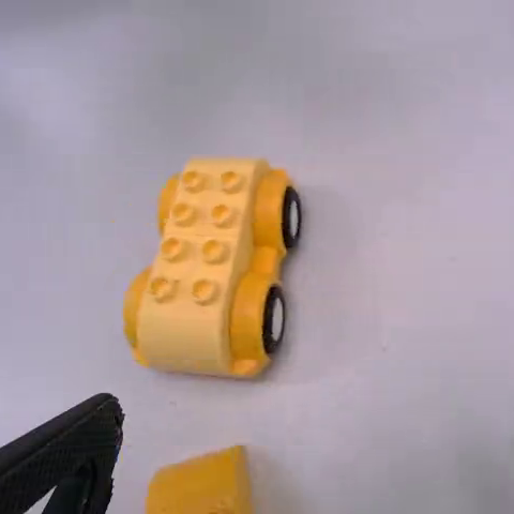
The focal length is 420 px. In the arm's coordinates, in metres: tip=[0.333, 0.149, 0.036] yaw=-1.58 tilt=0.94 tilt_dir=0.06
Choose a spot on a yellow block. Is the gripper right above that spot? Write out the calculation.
Yellow block: pixel (209, 484)
Where the gripper would land: (343, 443)
Error right in the picture ~ -0.046 m
Error up in the picture ~ -0.014 m
Picture right, in the arm's axes = (cos(yaw), sin(yaw)) = (cos(-1.58), sin(-1.58)) = (-0.009, -1.000)
Picture up, in the arm's axes = (-sin(yaw), cos(yaw)) = (1.000, -0.009)
Move = error right * picture right + error up * picture up = -0.046 * (-0.009, -1.000) + (-0.014) * (1.000, -0.009) = (-0.014, 0.046) m
Target = tip + move = (0.333, 0.149) + (-0.014, 0.046) = (0.319, 0.195) m
Length of the move = sqrt((-0.014)**2 + 0.046**2) = 0.048 m
Lined up (within 0.02 m)? 0.048 >= 0.02, so no
